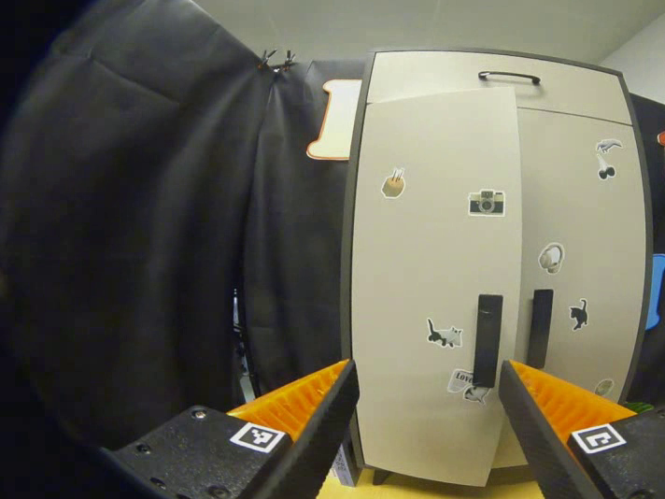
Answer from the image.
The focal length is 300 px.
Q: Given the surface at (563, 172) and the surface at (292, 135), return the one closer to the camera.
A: surface at (563, 172)
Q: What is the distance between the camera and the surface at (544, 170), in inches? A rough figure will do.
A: 13
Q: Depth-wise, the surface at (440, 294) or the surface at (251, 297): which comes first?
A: surface at (440, 294)
